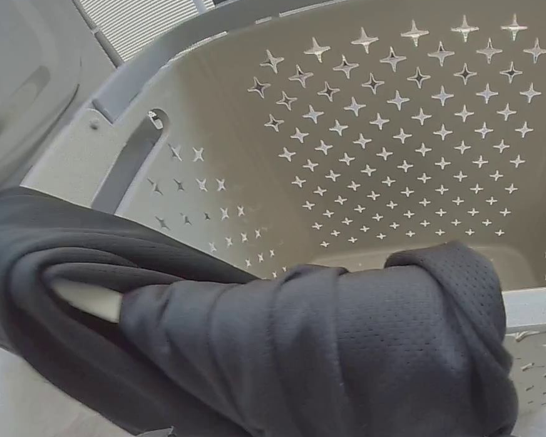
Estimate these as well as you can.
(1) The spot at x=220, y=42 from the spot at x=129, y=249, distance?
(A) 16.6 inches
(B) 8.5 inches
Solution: (B)
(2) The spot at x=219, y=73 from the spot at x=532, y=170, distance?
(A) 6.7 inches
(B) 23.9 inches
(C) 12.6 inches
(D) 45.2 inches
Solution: (C)
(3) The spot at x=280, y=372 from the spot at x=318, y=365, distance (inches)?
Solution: 0.5 inches
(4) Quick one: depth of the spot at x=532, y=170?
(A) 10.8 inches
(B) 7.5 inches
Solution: (A)
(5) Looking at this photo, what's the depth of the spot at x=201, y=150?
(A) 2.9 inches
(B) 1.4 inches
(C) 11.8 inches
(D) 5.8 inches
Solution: (C)
